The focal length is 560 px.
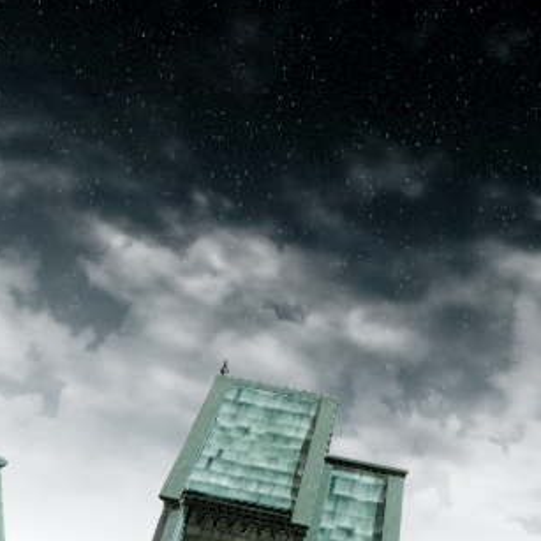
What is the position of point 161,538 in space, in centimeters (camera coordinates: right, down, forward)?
(-355, 944, 2085)

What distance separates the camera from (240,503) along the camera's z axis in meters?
21.0

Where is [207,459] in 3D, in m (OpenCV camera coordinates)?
(-2.16, 7.33, 22.65)

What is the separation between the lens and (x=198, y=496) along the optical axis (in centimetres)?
2128

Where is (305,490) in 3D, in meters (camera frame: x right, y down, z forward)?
(1.56, 8.24, 21.21)

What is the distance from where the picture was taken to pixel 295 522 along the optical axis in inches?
794

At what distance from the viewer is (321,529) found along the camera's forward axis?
71.2 feet

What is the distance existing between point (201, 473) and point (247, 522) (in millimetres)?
2525

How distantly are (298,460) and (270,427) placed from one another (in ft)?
6.54

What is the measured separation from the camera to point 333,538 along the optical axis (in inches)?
843

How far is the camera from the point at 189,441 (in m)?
23.1

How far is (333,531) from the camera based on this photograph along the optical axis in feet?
70.9

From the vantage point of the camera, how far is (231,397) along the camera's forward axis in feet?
82.6

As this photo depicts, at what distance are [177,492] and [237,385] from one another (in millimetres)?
5683

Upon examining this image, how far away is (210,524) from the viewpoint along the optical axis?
21.2m
